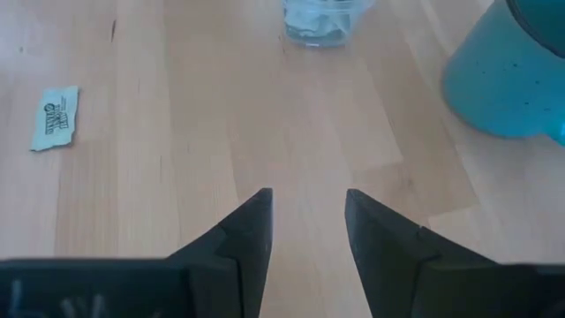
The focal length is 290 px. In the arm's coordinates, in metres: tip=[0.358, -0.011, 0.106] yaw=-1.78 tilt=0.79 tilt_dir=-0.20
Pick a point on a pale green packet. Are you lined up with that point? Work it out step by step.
Pale green packet: pixel (56, 114)
Spot straight below the gripper: (297, 246)
Offset right in the picture ≈ -0.210 m
Offset up in the picture ≈ 0.110 m
Picture right, in the arm's axes = (cos(yaw), sin(yaw)) = (cos(-1.78), sin(-1.78)) = (-0.208, -0.978)
Picture up, in the arm's axes = (-sin(yaw), cos(yaw)) = (0.978, -0.208)
Move = offset right × picture right + offset up × picture up = -0.210 × (-0.208, -0.978) + 0.110 × (0.978, -0.208) = (0.151, 0.182) m
New position = tip + move = (0.358, -0.011) + (0.151, 0.182) = (0.509, 0.171) m
Length of the move = √(0.151² + 0.182²) = 0.236 m
Lined up (within 0.02 m)? 0.236 ≥ 0.02, so no
